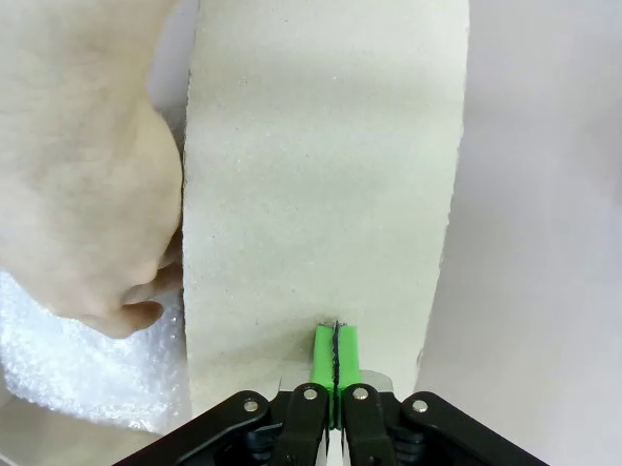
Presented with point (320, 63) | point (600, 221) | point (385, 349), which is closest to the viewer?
point (320, 63)

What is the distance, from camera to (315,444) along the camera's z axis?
8.1 cm

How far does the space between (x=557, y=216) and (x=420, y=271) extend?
0.132m

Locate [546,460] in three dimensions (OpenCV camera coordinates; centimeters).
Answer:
(20.7, 19.8, 24.6)

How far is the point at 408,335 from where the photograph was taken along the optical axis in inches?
5.82

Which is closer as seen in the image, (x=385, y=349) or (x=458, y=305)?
(x=385, y=349)

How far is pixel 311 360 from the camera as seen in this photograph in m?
0.150

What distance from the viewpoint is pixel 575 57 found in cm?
18.0

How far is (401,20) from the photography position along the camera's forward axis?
116 mm

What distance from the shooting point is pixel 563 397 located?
0.232m

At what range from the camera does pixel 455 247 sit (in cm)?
21.9

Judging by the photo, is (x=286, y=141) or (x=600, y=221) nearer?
(x=286, y=141)

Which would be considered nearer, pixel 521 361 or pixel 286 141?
pixel 286 141

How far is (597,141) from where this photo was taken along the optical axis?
0.190 meters

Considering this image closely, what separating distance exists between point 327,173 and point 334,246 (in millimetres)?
27

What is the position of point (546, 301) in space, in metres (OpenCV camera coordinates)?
(0.157, 0.045, 0.218)

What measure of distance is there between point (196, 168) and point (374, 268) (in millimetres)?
74

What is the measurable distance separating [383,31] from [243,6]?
0.160 feet

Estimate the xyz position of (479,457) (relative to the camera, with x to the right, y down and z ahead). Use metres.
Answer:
(0.040, 0.053, 0.073)

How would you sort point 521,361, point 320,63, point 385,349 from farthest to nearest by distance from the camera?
point 521,361 → point 385,349 → point 320,63

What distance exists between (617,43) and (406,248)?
0.218m

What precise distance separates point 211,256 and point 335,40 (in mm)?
88

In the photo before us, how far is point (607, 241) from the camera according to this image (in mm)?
203
